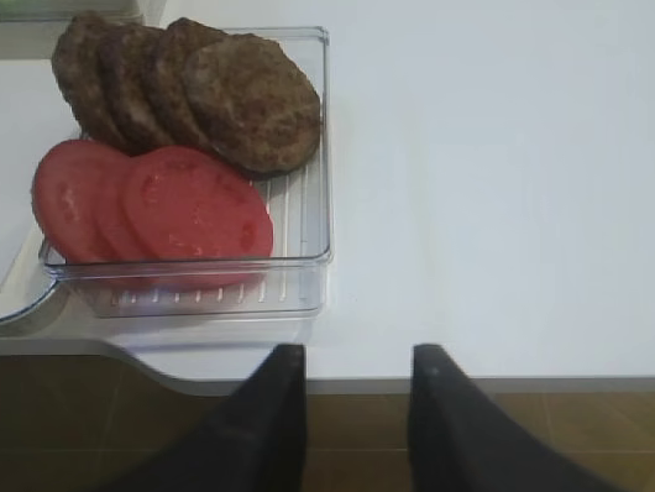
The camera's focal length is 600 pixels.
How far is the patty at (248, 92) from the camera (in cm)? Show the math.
Actual size ≈ 8.3 cm
Opposite edges: (218, 42), (294, 168)
Apparent size = √((294 - 218)² + (168 - 42)²) = 147 px
Distance = focal length × actual size / apparent size = 600 × 8.3 / 147 = 33.9 cm
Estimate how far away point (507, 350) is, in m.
0.305
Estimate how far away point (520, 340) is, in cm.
30.8
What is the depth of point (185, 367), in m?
0.297
